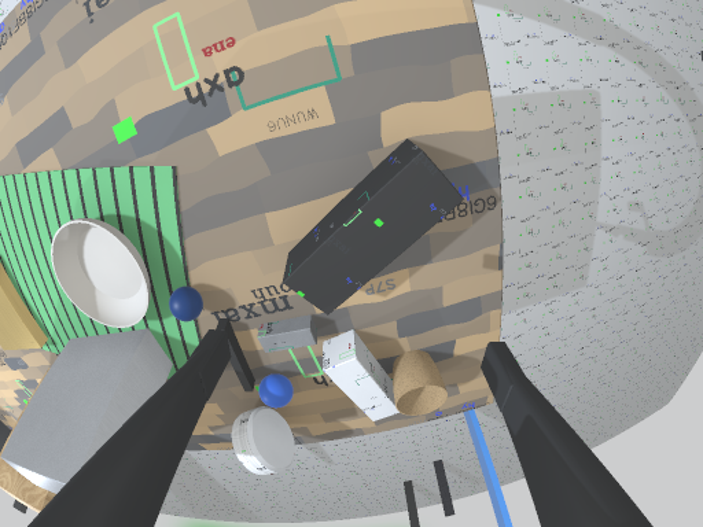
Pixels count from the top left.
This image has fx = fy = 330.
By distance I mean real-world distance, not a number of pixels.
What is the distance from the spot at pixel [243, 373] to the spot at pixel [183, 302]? 11.0 cm
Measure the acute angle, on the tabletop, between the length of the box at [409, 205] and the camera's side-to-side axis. 45 degrees
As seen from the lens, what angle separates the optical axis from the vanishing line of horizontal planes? 59 degrees
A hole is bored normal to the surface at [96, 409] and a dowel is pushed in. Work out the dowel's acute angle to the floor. 0 degrees
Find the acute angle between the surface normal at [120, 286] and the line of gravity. 0 degrees
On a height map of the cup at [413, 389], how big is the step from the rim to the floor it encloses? 5.1 cm
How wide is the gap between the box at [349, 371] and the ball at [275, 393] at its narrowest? 5.6 cm
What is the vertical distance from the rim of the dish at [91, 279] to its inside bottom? 2.4 cm
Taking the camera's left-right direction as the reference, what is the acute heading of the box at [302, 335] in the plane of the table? 12 degrees
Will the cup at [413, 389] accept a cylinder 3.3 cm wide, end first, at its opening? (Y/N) Y
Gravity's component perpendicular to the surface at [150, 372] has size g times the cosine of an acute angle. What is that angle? 90 degrees
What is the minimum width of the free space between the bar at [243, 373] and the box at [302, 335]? 3.0 cm
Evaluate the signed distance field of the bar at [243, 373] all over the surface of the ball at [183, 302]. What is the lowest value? 2.2 cm
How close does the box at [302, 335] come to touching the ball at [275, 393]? 4.3 cm
